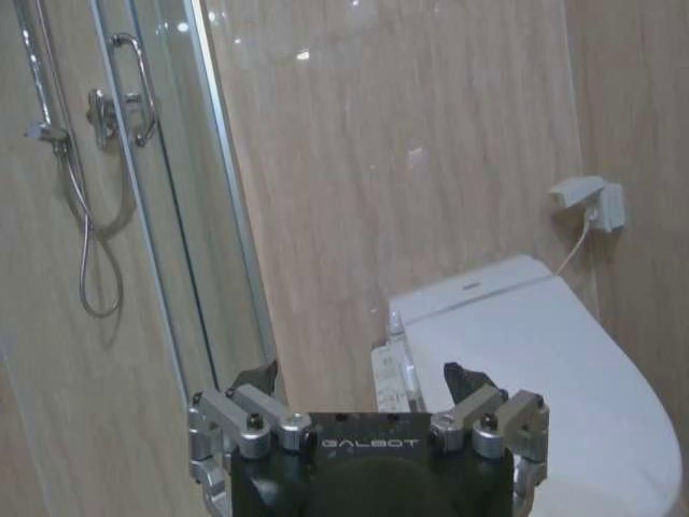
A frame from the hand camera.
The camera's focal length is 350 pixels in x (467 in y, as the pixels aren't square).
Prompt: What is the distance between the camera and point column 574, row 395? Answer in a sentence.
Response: Looking through the camera, point column 574, row 395 is about 580 millimeters away.

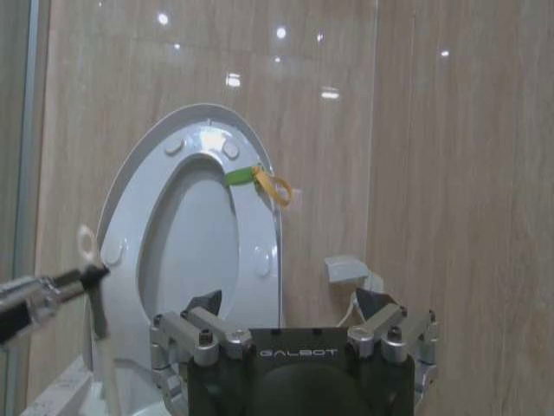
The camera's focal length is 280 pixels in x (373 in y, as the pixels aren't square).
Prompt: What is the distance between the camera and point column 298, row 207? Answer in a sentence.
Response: Looking through the camera, point column 298, row 207 is about 893 millimeters away.

